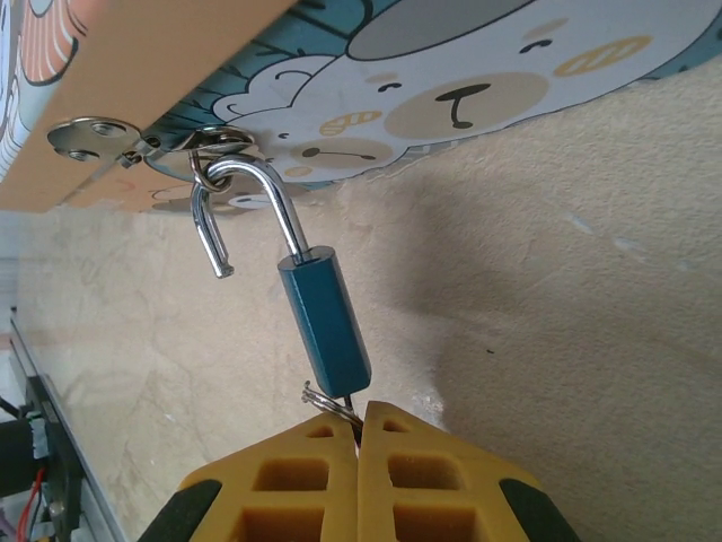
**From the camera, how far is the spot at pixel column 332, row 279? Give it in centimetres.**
Roughly 7.8 centimetres.

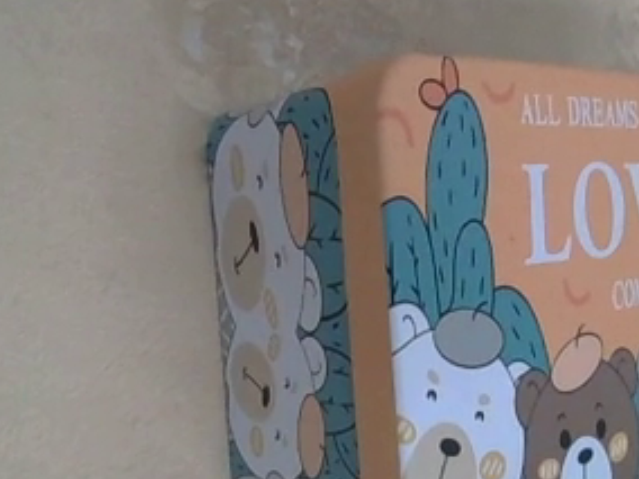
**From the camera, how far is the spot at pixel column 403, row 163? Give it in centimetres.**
Roughly 18.9 centimetres.

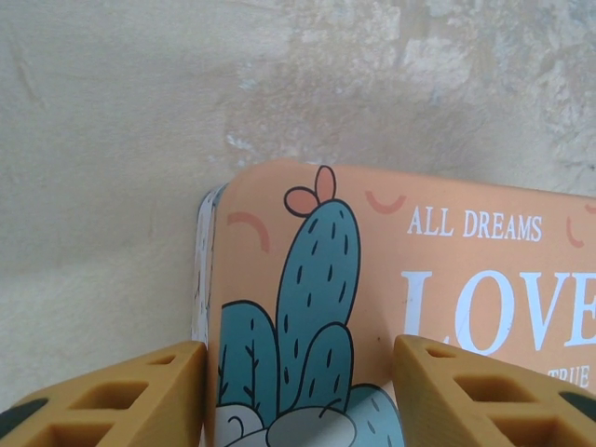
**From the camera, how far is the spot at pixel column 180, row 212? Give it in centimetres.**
Roughly 14.2 centimetres.

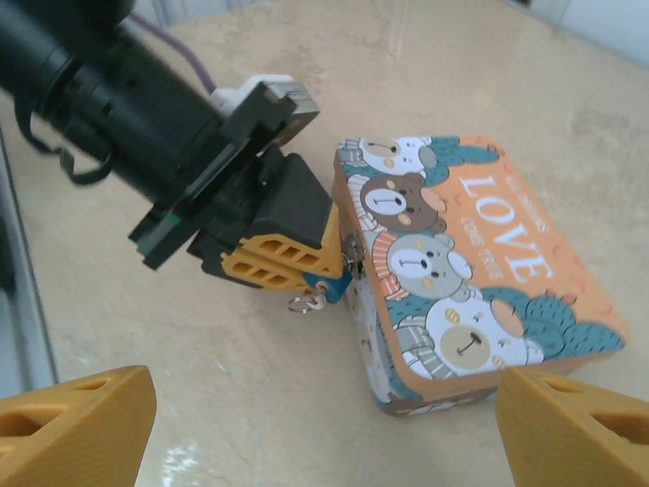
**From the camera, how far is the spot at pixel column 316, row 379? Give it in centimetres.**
Roughly 26.6 centimetres.

